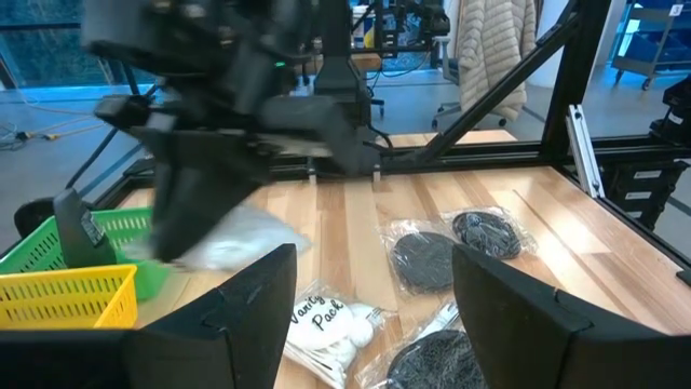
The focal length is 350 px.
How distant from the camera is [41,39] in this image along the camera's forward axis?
406.9 centimetres

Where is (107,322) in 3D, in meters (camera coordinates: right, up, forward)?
(-0.198, -0.103, 0.285)

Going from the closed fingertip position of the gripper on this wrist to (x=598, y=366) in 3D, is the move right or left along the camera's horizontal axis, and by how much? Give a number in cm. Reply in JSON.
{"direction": "right", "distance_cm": 2.8}

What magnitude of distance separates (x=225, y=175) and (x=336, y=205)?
1.069ft

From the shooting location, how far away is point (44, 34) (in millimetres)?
4048

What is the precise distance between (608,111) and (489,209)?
3.592 m

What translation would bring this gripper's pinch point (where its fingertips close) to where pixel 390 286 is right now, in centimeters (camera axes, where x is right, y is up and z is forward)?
(3.5, -7.6, 26.4)

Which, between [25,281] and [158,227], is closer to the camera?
[158,227]

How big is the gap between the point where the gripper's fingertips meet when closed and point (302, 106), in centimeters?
8.7

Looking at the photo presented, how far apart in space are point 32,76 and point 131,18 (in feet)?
18.900

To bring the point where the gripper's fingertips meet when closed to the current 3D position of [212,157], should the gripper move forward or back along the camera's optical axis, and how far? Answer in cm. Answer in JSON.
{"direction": "forward", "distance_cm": 8.0}

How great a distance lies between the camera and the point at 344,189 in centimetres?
56.3

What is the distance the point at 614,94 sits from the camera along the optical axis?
3.655 metres

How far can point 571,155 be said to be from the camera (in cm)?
58.2

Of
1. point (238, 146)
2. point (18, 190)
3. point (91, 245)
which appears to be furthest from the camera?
point (18, 190)

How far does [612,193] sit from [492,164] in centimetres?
22.9

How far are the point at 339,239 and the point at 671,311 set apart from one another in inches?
13.56

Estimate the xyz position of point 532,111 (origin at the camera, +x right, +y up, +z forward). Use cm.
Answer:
(175.9, 81.6, 330.1)

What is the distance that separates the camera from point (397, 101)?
3.841 m

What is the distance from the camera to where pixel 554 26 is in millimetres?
498

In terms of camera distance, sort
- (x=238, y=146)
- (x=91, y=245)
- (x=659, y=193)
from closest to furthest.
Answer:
(x=238, y=146)
(x=91, y=245)
(x=659, y=193)

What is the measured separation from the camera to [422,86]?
4.282m

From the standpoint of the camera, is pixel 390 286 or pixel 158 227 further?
pixel 390 286

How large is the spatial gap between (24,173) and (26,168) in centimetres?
11.3

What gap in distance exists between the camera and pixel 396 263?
0.400 metres

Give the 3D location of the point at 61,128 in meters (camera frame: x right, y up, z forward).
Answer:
(-2.984, 0.724, 3.592)

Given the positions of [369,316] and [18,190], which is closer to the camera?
[369,316]
